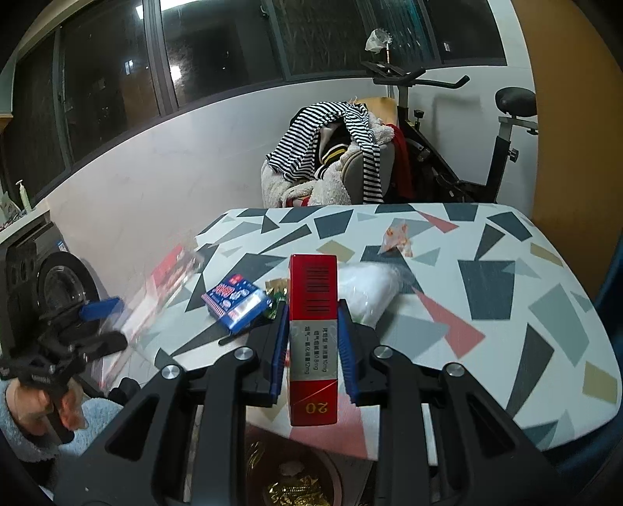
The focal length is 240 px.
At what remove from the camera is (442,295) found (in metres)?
0.31

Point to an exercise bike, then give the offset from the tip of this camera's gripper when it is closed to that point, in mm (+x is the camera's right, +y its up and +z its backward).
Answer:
(500, 157), offset (725, 392, -531)

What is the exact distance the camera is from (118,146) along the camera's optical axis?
842 millimetres

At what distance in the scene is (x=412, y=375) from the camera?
0.07 metres

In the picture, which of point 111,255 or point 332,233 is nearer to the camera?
point 332,233

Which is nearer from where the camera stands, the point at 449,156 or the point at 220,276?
the point at 220,276

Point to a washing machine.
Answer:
(51, 288)

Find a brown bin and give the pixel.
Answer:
(296,479)

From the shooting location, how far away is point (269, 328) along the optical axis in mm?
95

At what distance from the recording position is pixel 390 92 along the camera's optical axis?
1296mm

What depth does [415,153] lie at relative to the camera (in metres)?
1.05

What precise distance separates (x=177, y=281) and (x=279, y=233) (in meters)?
0.45

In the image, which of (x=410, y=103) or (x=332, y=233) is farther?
(x=410, y=103)

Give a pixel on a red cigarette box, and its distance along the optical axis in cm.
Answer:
(314, 335), 10.6 cm

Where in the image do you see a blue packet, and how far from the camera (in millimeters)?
(234, 298), 347 millimeters

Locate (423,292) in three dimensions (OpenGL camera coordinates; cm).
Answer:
(16.5, -6.4, -32.4)

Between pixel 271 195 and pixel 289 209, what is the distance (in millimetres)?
373

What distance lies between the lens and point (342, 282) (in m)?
0.30

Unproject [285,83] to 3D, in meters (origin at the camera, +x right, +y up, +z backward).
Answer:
(-0.152, 0.970, -1.157)

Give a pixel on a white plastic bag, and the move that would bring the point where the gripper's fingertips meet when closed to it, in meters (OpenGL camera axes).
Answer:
[370,288], offset (0.069, -0.010, -0.149)

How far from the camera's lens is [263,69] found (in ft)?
3.76

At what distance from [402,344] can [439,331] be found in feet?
0.17

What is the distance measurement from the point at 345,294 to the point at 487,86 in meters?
1.23
